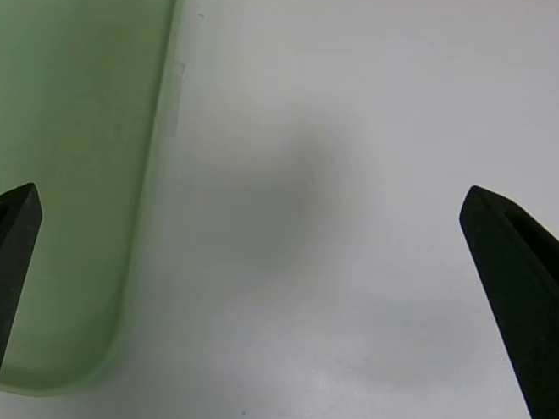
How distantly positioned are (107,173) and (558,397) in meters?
0.180

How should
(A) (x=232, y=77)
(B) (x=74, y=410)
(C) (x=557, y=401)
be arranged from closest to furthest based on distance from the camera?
(C) (x=557, y=401)
(B) (x=74, y=410)
(A) (x=232, y=77)

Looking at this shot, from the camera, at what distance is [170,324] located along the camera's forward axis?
0.220 m

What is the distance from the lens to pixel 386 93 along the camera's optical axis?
0.244m

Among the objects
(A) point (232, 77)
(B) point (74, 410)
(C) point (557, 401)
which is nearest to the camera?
(C) point (557, 401)

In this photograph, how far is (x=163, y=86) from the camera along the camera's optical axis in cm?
23.2

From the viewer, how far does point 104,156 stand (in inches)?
8.87

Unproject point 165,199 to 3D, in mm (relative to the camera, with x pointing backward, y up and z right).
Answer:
(-227, 4, -48)

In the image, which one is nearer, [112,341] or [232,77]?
[112,341]

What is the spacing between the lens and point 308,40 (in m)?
0.244

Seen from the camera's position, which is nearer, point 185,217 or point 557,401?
point 557,401

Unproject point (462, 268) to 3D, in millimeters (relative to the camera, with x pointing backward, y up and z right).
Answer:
(-236, -24, 73)

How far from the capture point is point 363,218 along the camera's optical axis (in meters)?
0.235

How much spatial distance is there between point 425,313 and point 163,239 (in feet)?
0.363

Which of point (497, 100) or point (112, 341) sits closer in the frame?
point (112, 341)

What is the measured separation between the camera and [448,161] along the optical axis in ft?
0.795

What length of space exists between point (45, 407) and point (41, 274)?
0.178ft

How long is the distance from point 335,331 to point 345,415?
33 mm

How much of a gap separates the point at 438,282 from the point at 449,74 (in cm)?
8.8

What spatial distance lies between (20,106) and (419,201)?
17.3 cm

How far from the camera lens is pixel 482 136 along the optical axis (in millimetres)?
245

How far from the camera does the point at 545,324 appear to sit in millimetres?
101

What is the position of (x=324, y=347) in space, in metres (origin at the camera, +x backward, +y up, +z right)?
(-0.226, -0.056, 0.018)
